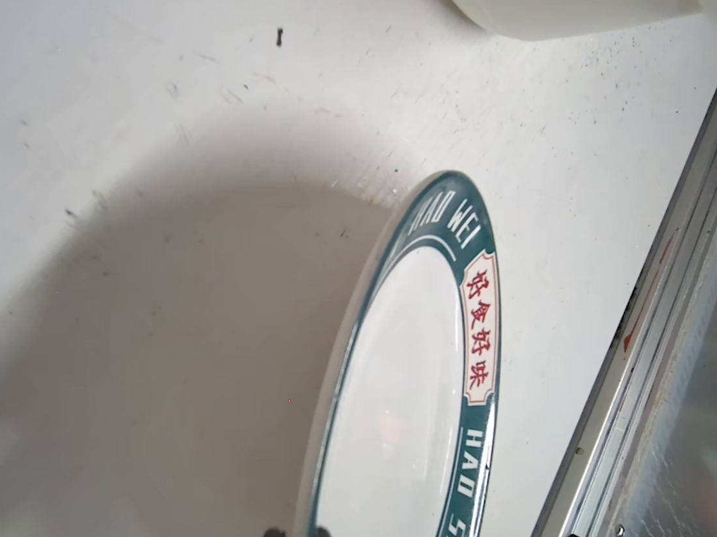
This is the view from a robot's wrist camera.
Prompt: What is the distance between the camera and the spot at (436, 221)?
Response: ~0.161 meters.

Prompt: What is the distance between the camera and the spot at (521, 146)?
Response: ~0.241 meters.

Prompt: What is the distance between the camera and the spot at (451, 333)?
Response: ~0.208 meters.

Prompt: What is the distance between the camera and the spot at (651, 403)?
Response: ~0.403 meters.

Prompt: What is the distance between the camera and the spot at (69, 273)?
Response: ~0.098 meters.

